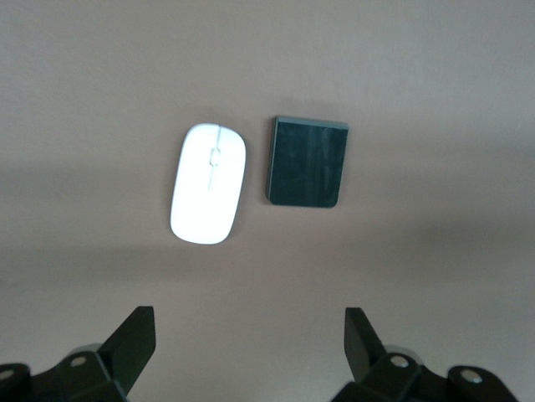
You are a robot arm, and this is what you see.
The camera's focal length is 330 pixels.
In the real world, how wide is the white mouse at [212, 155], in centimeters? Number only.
5.7
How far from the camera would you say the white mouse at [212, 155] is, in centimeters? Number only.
28.3
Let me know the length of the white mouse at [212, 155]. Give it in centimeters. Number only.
10.8
